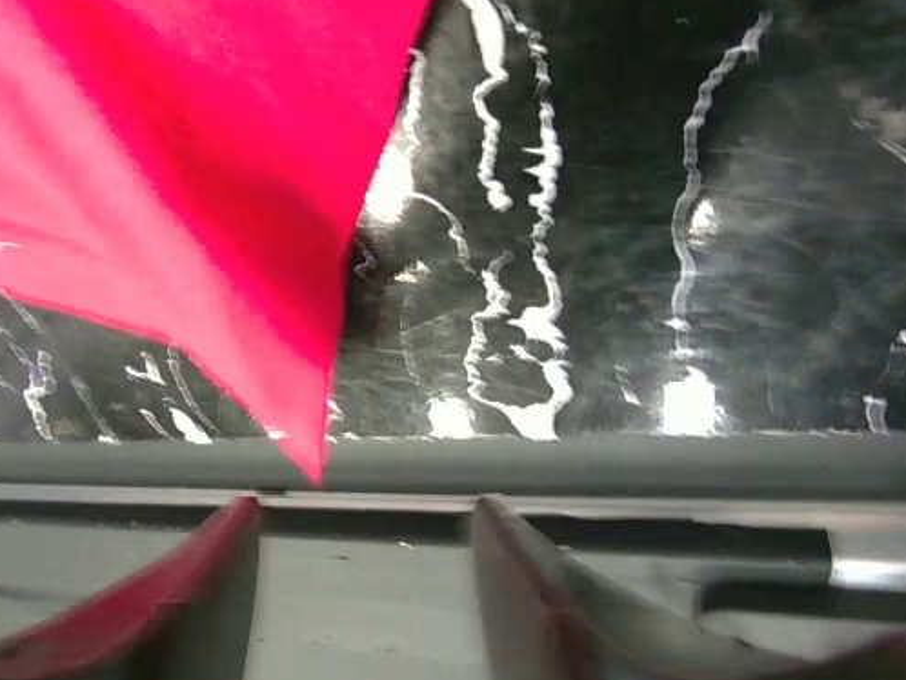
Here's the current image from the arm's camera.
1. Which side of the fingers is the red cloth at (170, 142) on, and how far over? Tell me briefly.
About 4.2 centimeters to the left.
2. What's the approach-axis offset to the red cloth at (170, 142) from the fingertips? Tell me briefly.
Approx. 6.3 centimeters.
